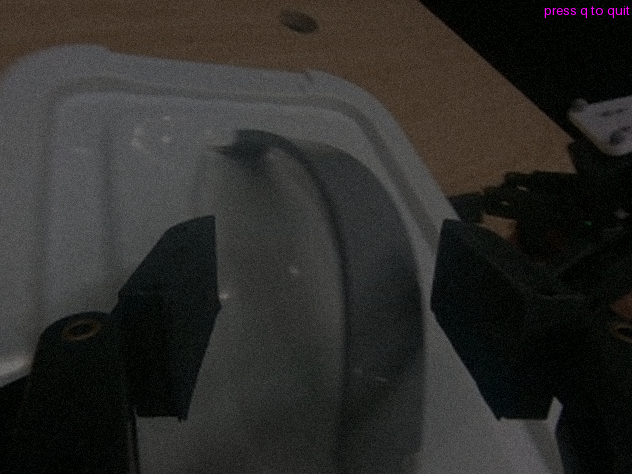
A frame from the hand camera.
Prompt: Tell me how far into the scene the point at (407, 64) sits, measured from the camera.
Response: 532 mm

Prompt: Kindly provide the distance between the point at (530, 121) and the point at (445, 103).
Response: 119 mm

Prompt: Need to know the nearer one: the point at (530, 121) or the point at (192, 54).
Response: The point at (192, 54)

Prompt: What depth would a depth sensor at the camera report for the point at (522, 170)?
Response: 471 mm

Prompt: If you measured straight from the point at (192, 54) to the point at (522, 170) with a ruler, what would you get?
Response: 363 mm

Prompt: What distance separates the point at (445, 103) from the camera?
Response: 504 mm

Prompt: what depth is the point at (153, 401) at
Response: 76 mm

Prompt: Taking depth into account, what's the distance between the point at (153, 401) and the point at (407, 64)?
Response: 536 mm

